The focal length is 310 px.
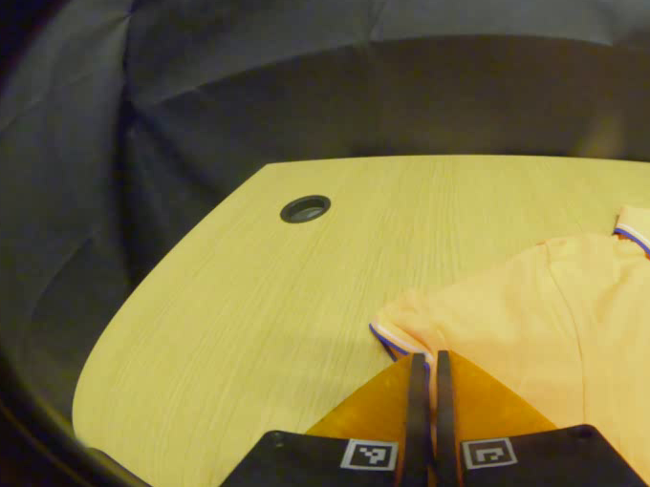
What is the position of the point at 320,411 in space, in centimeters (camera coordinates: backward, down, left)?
(-13.5, 9.5, 1.0)

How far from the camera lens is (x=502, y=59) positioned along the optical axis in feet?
0.830

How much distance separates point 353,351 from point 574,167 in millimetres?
339

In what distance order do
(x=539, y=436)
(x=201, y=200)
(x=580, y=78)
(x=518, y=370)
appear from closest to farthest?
1. (x=539, y=436)
2. (x=518, y=370)
3. (x=580, y=78)
4. (x=201, y=200)

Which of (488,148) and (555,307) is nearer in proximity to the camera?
(555,307)

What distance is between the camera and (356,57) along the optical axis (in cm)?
33.2

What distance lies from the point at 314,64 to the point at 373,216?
275mm

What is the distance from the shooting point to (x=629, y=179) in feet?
0.692

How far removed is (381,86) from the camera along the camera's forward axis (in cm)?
34.5

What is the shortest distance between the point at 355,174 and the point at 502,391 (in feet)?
1.053

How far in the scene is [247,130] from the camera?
1.581ft

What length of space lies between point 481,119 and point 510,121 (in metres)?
0.039

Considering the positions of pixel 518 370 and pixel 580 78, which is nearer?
pixel 518 370

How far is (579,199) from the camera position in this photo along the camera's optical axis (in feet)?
0.694

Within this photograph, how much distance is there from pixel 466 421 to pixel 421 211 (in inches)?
8.44

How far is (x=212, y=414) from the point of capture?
14.4cm

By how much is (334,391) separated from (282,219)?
20.5 centimetres

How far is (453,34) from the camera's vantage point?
26.0 centimetres

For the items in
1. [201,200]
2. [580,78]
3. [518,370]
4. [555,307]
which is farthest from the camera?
[201,200]

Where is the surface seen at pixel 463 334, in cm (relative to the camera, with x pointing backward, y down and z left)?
(-14.6, 5.8, -7.1)

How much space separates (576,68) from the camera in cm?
21.0

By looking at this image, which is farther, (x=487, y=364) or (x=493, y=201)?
(x=493, y=201)

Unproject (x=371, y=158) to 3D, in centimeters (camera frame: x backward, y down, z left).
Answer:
(-39.5, -12.9, -5.8)
